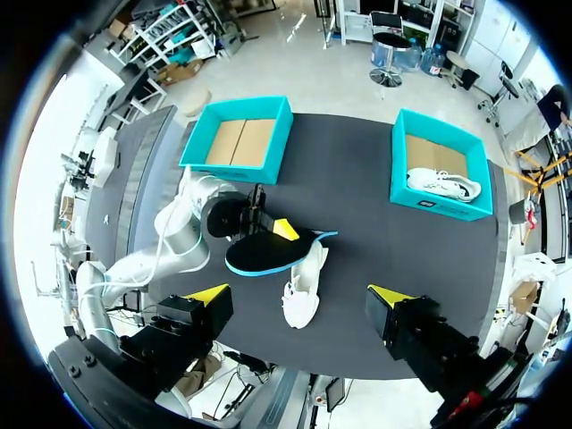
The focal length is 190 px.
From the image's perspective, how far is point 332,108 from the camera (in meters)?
1.566

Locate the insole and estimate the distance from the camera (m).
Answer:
(269, 255), 0.219 m

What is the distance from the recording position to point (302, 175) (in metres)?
0.638

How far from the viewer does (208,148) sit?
71.7 centimetres

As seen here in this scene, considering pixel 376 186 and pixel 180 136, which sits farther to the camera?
pixel 180 136

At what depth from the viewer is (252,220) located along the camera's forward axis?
322 mm

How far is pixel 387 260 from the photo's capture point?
548 millimetres

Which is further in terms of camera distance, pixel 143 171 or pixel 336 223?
pixel 143 171

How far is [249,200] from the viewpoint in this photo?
329 millimetres

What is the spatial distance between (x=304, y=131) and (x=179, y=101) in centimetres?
279.9

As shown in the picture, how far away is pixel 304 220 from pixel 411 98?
1.958m

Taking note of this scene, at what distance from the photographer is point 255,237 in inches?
10.19

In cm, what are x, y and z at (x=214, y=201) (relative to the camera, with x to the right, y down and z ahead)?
(-14.3, -3.1, 29.2)

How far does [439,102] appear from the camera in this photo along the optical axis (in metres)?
1.387

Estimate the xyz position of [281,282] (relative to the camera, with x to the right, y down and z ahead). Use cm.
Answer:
(-6.0, 20.7, 59.4)

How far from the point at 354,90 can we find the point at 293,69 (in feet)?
2.707

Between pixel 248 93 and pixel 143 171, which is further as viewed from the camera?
pixel 248 93

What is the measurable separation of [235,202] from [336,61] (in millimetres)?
2425
